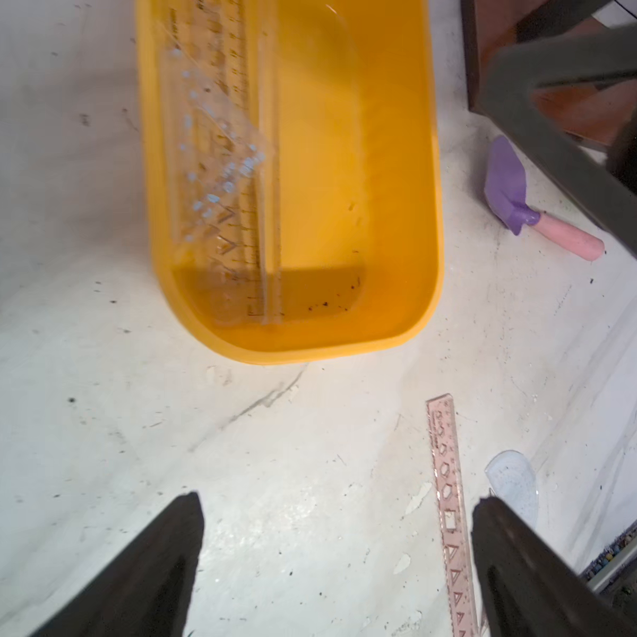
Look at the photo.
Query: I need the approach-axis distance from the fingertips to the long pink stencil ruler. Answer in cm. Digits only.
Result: 18.2
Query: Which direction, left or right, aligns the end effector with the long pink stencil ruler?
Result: right
